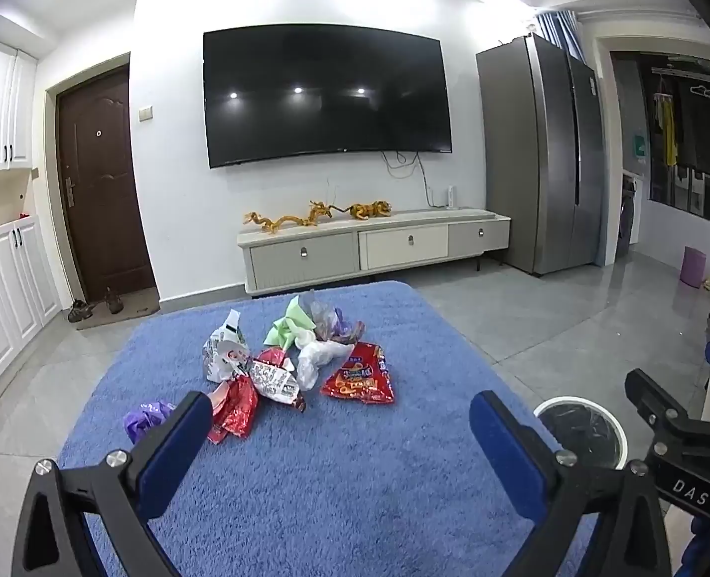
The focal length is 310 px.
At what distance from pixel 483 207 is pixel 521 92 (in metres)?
0.992

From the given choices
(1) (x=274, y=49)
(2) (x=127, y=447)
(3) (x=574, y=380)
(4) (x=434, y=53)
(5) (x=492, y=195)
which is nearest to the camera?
(2) (x=127, y=447)

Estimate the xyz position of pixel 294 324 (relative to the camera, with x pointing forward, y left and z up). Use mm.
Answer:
(406, 82, -48)

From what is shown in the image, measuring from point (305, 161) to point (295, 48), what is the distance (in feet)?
2.397

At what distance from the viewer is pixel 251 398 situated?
311 mm

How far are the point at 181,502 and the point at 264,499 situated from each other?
83 mm

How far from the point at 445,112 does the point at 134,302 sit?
2632mm

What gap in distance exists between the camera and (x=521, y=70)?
1.450 metres

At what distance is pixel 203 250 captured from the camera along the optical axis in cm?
165.7

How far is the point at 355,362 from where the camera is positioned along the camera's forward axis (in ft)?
1.107

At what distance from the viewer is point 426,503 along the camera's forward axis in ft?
0.675

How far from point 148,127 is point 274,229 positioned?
102.1 centimetres

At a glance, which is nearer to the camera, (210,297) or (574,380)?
(574,380)

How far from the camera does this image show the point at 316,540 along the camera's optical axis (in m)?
0.177

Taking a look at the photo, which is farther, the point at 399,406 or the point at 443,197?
the point at 443,197

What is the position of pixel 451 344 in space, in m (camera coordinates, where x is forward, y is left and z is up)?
(0.428, -0.141, -0.081)

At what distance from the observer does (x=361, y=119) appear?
1.646 meters

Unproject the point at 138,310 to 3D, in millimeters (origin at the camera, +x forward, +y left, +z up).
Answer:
(1725, 1490, -137)

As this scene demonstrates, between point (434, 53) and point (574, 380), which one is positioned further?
point (434, 53)

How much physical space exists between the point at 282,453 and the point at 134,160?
184.9 centimetres

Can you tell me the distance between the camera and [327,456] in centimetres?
26.3

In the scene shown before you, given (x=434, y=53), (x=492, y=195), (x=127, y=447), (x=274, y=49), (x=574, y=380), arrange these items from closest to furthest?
(x=127, y=447) → (x=574, y=380) → (x=274, y=49) → (x=434, y=53) → (x=492, y=195)

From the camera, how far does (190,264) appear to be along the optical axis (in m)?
1.655
